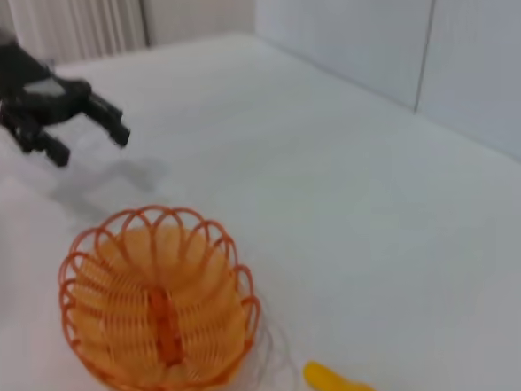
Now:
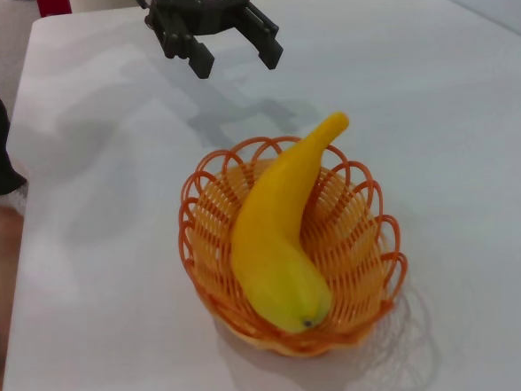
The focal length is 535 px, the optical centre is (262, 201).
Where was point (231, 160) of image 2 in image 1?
[102, 234]
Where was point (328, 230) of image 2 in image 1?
[197, 284]
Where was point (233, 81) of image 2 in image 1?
[89, 148]
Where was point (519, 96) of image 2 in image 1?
[339, 133]
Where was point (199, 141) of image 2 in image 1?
[64, 213]
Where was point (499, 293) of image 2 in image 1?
[338, 310]
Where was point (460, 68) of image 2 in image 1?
[290, 112]
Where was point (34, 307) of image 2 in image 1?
out of view
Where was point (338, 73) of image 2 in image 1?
[187, 128]
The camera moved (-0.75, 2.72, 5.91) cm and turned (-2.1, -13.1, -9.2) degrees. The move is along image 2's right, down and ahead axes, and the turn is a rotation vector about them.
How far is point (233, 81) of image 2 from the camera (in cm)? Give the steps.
Same point in image 1: (89, 148)
Lens distortion: small
With the camera's turn undone = (89, 148) rotated by (2.1, 13.1, 9.2) degrees = (228, 114)
Disparity in y = 114 - 81 = 33 px
Pixels from centre = 114 - 201 = -87 px
Depth = (focal length * move down - pixels from centre * move ahead) / disparity = (535 * 2.72 - (-87) * 5.91) / 33 = (1455.2 - (-514.17)) / 33 = 1969.37 / 33 = 59.7 cm
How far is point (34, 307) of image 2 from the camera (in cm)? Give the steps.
Same point in image 1: out of view, so can't triangulate
Depth: about 32.5 cm
